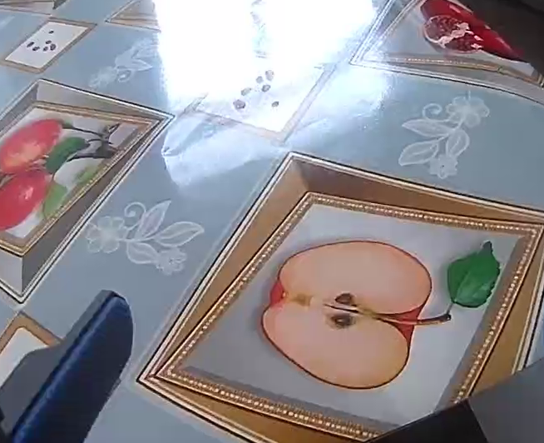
the spot at [244, 42] distance from lens - 32cm
the spot at [274, 152] distance from lens - 26cm
the spot at [102, 425] distance from lens - 18cm
the spot at [329, 367] distance from lens - 19cm
the spot at [440, 161] distance from lens - 23cm
